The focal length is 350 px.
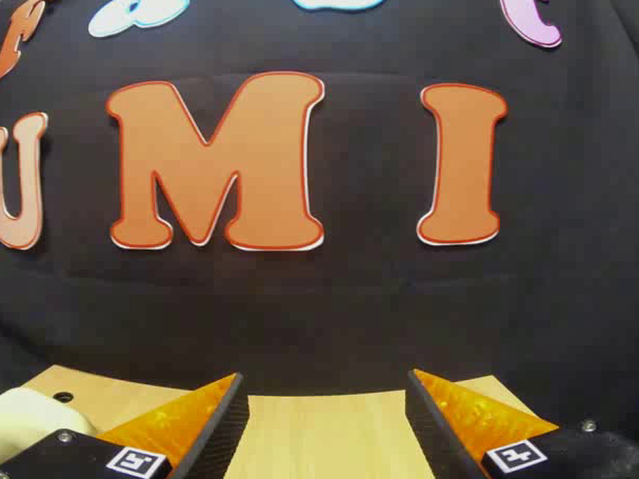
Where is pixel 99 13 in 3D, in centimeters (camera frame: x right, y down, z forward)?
(-44.4, -51.1, 41.4)

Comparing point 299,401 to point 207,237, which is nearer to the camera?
point 207,237

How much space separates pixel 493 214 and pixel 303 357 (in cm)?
47.4

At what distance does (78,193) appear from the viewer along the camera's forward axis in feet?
1.63

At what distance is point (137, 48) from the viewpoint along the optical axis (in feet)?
1.44

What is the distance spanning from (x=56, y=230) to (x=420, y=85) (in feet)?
2.42

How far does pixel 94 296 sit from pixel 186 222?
0.937 ft

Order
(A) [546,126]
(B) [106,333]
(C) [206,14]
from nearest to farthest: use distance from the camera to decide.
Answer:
(C) [206,14] → (A) [546,126] → (B) [106,333]

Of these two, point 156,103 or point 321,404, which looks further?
point 321,404

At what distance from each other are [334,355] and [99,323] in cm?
49.5

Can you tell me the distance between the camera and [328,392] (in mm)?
662

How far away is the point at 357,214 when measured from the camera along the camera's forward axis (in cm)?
54.7

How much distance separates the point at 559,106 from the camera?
1.668 ft

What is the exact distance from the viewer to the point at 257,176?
514 millimetres

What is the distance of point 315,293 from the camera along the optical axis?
0.58m

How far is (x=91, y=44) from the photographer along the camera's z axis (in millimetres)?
425

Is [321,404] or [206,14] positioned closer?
[206,14]

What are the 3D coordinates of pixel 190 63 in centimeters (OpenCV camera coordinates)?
(-21.5, -32.9, 45.9)

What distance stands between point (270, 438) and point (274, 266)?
1.212ft

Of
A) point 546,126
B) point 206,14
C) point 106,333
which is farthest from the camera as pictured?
point 106,333

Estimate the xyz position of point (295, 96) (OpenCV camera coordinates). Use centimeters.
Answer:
(-3.8, -25.3, 48.4)

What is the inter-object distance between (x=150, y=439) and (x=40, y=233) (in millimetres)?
661

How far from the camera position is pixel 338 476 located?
41.8 centimetres
